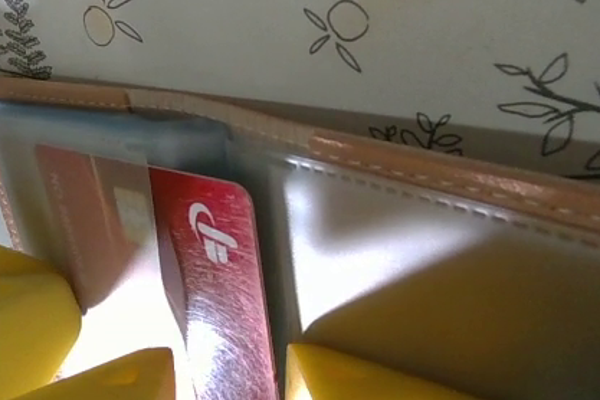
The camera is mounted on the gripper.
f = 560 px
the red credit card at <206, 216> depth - 0.089 metres
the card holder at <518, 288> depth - 0.067 metres
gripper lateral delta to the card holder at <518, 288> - Right: 0.034 metres
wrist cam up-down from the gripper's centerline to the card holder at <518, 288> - Up: 0.029 metres
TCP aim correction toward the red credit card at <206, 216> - Left: 0.004 metres, then up: 0.026 metres
